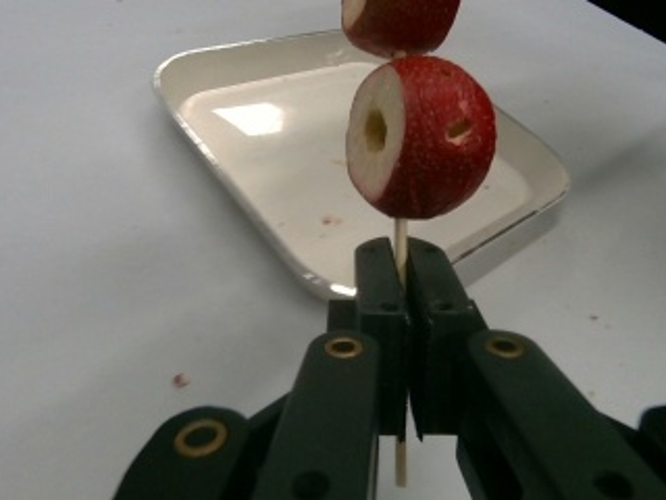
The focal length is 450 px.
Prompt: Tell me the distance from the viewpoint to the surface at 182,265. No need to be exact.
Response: Somewhere near 15 cm.

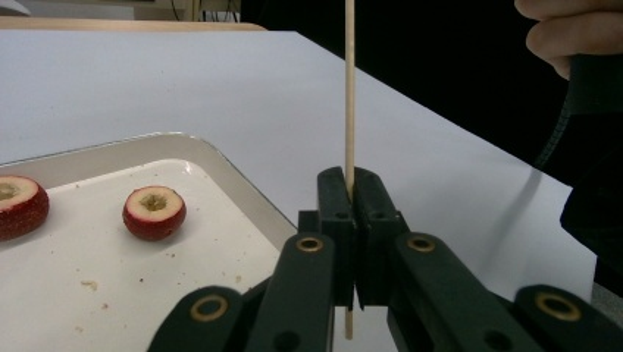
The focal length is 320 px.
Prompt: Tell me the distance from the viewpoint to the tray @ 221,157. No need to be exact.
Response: Somewhere near 21 cm.

